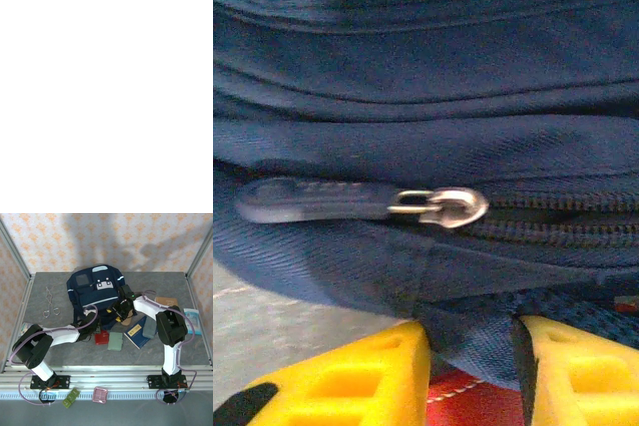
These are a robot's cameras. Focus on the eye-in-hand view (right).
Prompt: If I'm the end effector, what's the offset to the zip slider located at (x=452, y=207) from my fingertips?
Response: Left: 0.3 in, then up: 1.2 in, then forward: 0.4 in.

